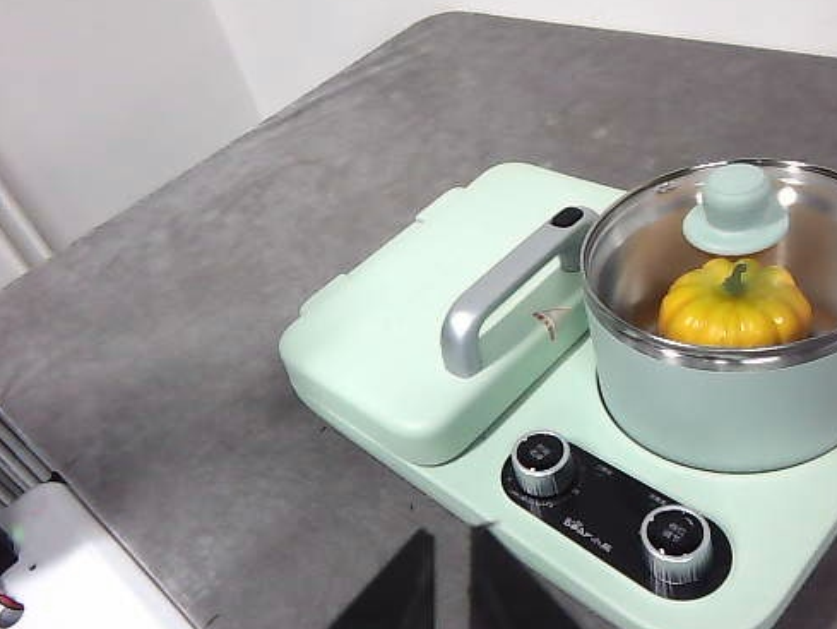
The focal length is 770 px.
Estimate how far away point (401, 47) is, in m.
1.041
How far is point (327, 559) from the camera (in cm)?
49.9
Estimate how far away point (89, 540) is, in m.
0.558
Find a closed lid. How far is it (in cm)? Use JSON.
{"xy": [742, 218], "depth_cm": 36.9}
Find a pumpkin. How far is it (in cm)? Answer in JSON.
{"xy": [735, 304], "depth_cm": 42.7}
